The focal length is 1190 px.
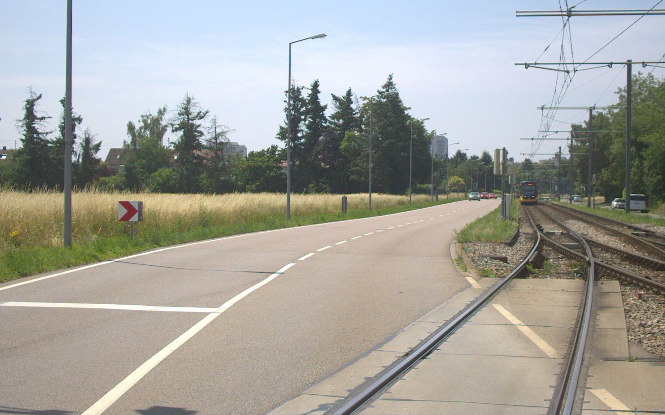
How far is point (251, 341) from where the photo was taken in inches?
469

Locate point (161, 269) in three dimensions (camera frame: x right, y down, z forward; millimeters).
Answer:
(-3035, 1191, 21334)

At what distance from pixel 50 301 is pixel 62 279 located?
134 inches

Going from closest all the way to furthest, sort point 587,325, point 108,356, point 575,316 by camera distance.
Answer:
1. point 108,356
2. point 587,325
3. point 575,316

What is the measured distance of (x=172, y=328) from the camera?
1288 centimetres

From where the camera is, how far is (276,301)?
16.1 meters

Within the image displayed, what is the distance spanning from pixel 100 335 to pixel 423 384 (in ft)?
13.1

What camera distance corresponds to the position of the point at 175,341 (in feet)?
38.9

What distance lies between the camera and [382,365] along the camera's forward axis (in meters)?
10.6

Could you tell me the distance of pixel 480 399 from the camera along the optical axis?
8.93 m

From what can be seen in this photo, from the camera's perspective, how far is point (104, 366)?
10.2 metres

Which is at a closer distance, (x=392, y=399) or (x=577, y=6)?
(x=392, y=399)

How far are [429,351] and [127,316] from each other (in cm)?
400

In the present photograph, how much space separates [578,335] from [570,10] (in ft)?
87.9

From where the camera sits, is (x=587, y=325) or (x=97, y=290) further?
(x=97, y=290)

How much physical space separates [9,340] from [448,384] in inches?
180

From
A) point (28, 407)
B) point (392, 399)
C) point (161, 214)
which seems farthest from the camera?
point (161, 214)

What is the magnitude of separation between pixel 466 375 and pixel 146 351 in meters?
3.07

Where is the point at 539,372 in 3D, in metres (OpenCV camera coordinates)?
(1.80, 1.45, 10.26)

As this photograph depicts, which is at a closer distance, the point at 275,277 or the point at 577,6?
the point at 275,277

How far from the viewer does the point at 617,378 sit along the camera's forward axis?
9891 millimetres

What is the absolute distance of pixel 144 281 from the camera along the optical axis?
1857cm

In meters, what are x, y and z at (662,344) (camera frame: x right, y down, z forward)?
(3.43, 1.45, 12.26)
